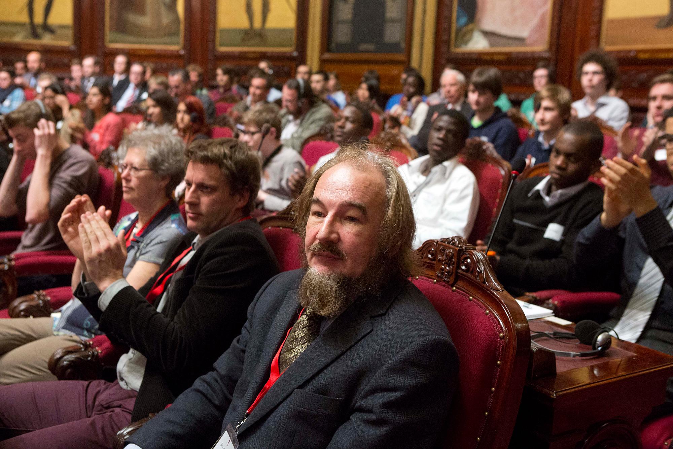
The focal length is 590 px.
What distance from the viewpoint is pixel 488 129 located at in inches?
175

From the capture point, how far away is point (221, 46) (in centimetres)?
1061

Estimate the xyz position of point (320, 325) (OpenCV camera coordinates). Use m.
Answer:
(-0.04, 0.23, 1.34)

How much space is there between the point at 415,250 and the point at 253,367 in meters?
0.48

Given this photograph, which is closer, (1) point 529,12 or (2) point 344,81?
(1) point 529,12

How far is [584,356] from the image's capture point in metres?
1.46

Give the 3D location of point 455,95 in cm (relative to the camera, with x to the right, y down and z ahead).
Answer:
(105, -113, 520)

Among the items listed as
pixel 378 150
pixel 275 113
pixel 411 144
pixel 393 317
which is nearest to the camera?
pixel 393 317

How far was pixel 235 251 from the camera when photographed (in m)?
1.70

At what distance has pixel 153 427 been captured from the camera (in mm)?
1440

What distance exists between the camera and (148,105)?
4.82 metres

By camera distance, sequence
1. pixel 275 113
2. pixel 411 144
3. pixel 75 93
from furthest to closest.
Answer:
pixel 75 93 → pixel 411 144 → pixel 275 113

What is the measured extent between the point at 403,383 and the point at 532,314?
710 millimetres

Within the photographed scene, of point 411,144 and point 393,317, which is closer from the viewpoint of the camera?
point 393,317

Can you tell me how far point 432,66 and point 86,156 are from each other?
6472 millimetres

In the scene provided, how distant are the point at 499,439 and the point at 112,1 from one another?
12.0 meters

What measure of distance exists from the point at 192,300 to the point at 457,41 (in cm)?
744

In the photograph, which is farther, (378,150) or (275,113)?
(275,113)

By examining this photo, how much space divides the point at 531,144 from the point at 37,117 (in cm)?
302

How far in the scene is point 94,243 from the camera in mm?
1765

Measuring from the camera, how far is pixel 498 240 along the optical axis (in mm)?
2840

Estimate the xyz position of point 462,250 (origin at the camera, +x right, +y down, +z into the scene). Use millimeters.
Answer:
(289, 59, 1356)

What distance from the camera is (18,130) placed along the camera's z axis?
3.09m
